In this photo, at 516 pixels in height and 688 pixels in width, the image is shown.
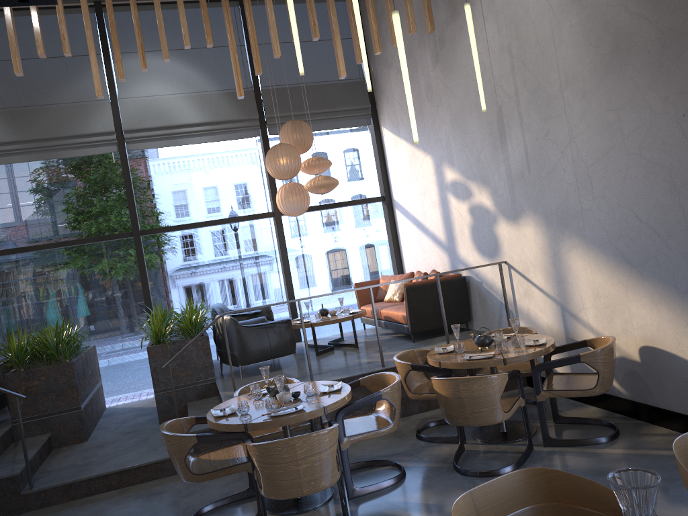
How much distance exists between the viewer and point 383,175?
9.58 meters

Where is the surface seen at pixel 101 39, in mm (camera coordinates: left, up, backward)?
(3457, 3121, -8503)

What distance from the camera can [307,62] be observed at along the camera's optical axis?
9.32 m

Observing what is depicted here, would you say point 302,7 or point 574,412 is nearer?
point 574,412

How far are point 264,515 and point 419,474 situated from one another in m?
1.25

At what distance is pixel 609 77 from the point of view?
469cm

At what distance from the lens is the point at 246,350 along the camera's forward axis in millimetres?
6740

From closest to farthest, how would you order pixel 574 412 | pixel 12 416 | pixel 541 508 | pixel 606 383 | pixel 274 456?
pixel 541 508, pixel 274 456, pixel 606 383, pixel 574 412, pixel 12 416

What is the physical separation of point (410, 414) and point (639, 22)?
4.06 m

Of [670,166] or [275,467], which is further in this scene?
[670,166]

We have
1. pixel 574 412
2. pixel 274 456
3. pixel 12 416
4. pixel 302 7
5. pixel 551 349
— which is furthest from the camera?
pixel 302 7

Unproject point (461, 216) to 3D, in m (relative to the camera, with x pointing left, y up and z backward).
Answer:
(-1.46, 0.51, -7.42)

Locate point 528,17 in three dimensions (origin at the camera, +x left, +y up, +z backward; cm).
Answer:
(-171, 223, -552)

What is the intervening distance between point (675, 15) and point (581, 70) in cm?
98

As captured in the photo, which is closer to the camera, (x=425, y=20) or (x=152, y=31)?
(x=425, y=20)

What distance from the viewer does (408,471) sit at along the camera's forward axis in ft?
15.3

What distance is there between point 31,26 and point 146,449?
6.13m

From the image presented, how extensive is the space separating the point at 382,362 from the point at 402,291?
2.55 m

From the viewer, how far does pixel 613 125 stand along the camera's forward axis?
4.72 meters

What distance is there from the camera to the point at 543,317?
6.07 m

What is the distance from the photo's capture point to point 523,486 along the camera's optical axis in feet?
5.84

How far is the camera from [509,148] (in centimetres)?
616

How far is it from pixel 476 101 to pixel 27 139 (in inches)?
236
